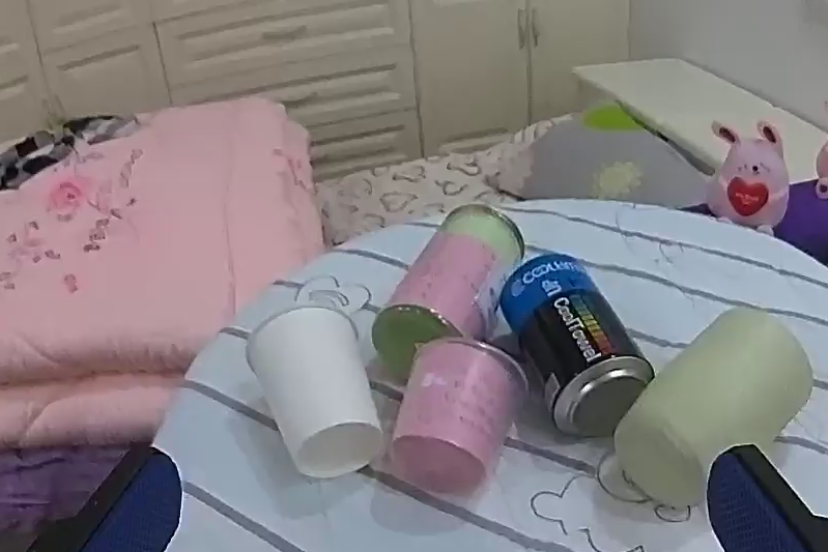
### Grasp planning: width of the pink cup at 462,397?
Around 59 mm across.

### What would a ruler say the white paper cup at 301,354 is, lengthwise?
That's around 101 mm.

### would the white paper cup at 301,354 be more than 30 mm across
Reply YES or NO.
YES.

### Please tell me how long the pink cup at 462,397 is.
It's 85 mm long.

